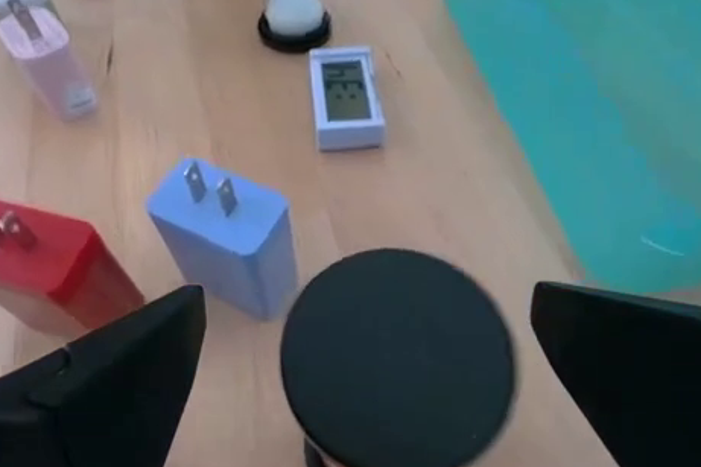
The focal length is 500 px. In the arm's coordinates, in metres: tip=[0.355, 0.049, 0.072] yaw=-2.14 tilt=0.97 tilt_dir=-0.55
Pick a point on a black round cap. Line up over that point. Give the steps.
Black round cap: at (397, 350)
Where the gripper would land: (377, 308)
Error right in the image ≈ 0.002 m
Error up in the image ≈ -0.014 m
Image right, in the arm's axes = (cos(yaw), sin(yaw)) = (cos(-2.14), sin(-2.14)) = (-0.539, -0.842)
Image up, in the arm's axes = (-sin(yaw), cos(yaw)) = (0.842, -0.539)
Move = error right · image right + error up · image up = 0.002 · (-0.539, -0.842) + (-0.014) · (0.842, -0.539) = (-0.013, 0.006) m
New position = tip + move = (0.355, 0.049) + (-0.013, 0.006) = (0.342, 0.055) m
Distance to move = √((-0.013)² + 0.006²) = 0.014 m
Already lined up (within 0.02 m)? 0.014 < 0.02, so yes
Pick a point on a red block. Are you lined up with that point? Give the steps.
Red block: at (37, 262)
Where the gripper would land: (377, 308)
Error right in the image ≈ -0.107 m
Error up in the image ≈ 0.034 m
Image right, in the arm's axes = (cos(yaw), sin(yaw)) = (cos(-2.14), sin(-2.14)) = (-0.539, -0.842)
Image up, in the arm's axes = (-sin(yaw), cos(yaw)) = (0.842, -0.539)
Move = error right · image right + error up · image up = -0.107 · (-0.539, -0.842) + 0.034 · (0.842, -0.539) = (0.086, 0.072) m
New position = tip + move = (0.355, 0.049) + (0.086, 0.072) = (0.441, 0.121) m
Distance to move = √(0.086² + 0.072²) = 0.112 m
Lined up (within 0.02 m)? 0.112 ≥ 0.02, so no
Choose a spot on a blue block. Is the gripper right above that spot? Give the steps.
Blue block: at (224, 236)
Where the gripper would land: (377, 308)
Error right in the image ≈ -0.047 m
Error up in the image ≈ 0.044 m
Image right, in the arm's axes = (cos(yaw), sin(yaw)) = (cos(-2.14), sin(-2.14)) = (-0.539, -0.842)
Image up, in the arm's axes = (-sin(yaw), cos(yaw)) = (0.842, -0.539)
Move = error right · image right + error up · image up = -0.047 · (-0.539, -0.842) + 0.044 · (0.842, -0.539) = (0.062, 0.016) m
New position = tip + move = (0.355, 0.049) + (0.062, 0.016) = (0.417, 0.065) m
Distance to move = √(0.062² + 0.016²) = 0.064 m
Lined up (within 0.02 m)? 0.064 ≥ 0.02, so no
